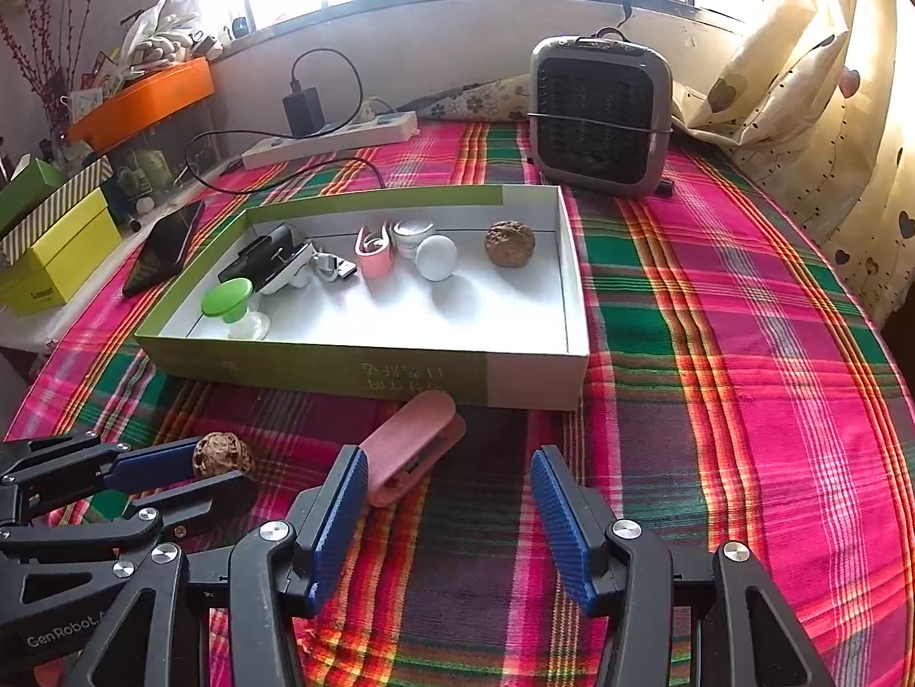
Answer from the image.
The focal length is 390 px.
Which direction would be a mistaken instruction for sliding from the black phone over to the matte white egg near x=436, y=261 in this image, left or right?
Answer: left
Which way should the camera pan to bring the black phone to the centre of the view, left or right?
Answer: left
